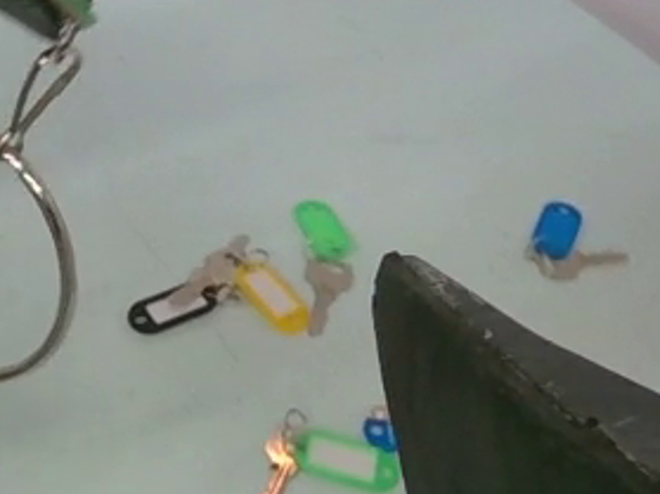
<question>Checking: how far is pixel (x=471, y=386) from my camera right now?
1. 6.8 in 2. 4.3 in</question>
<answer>2</answer>
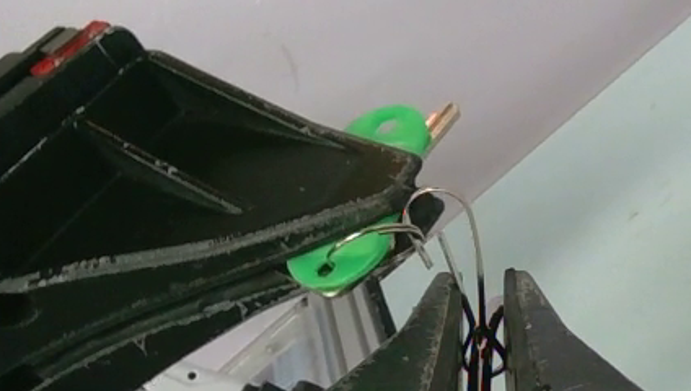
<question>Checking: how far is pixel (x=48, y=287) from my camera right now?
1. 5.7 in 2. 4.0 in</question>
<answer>1</answer>
